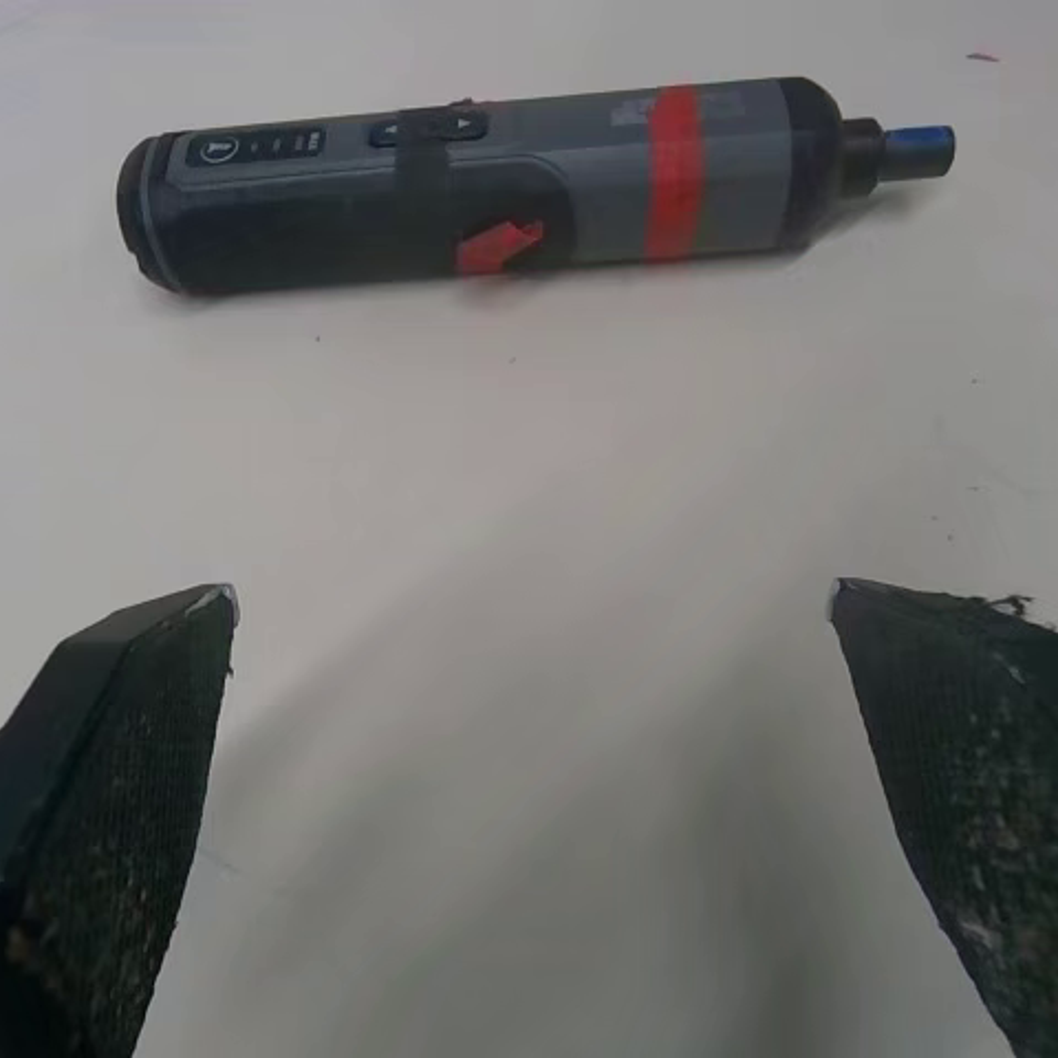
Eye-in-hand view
Along its longest axis, the electric screwdriver measures 18 centimetres.
The estimated width of the electric screwdriver is 3 centimetres.
From the lens, the electric screwdriver is about 18 centimetres away.
